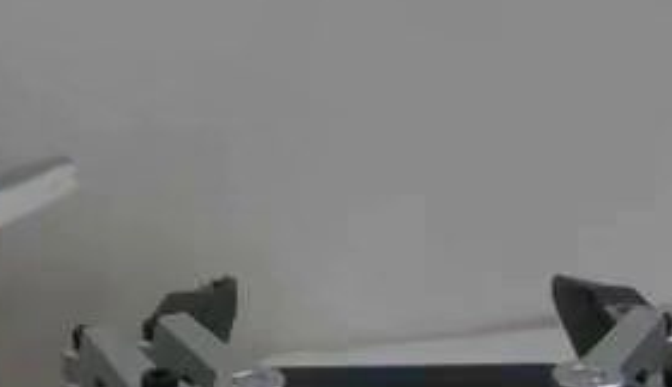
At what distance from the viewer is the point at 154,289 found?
0.757m

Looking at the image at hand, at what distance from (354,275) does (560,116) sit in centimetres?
22.5

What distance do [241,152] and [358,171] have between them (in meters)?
0.107

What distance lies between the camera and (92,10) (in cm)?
70.0

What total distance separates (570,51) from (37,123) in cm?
48.5

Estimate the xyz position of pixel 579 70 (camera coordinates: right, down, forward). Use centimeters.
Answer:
(19.3, -9.7, 61.3)

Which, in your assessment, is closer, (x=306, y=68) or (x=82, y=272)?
(x=306, y=68)

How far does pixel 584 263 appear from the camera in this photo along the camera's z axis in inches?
25.77

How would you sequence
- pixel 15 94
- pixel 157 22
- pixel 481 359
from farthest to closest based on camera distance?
pixel 15 94
pixel 157 22
pixel 481 359

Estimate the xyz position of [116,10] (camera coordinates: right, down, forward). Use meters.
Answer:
(-0.196, -0.163, 0.694)

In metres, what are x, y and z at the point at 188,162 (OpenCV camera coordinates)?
(-0.132, -0.029, 0.714)

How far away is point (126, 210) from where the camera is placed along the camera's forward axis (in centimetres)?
74.2

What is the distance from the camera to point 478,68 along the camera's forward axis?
631 millimetres

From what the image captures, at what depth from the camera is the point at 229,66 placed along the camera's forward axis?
68.2cm

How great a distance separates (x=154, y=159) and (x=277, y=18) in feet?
0.574

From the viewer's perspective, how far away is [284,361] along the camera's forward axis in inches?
28.19

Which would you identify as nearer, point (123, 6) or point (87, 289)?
point (123, 6)

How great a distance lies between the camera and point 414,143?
0.661 meters

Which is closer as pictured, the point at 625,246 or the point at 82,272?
the point at 625,246

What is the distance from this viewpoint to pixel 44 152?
747 millimetres

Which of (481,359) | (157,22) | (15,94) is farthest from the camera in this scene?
(15,94)

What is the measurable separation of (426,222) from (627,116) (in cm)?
18.6

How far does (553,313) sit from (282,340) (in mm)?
243
